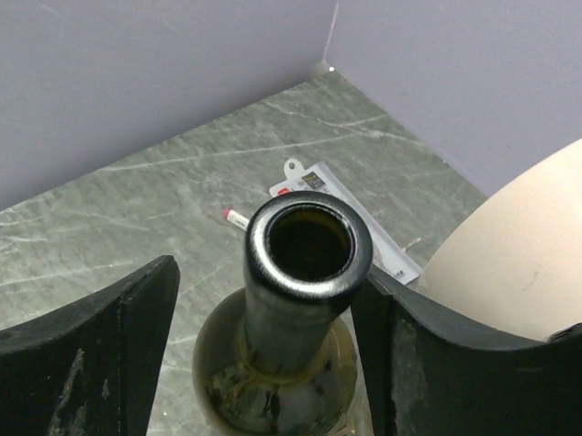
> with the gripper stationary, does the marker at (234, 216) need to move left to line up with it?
No
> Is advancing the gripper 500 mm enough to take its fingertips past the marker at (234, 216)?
Yes
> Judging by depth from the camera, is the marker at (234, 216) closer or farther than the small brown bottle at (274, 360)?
Farther
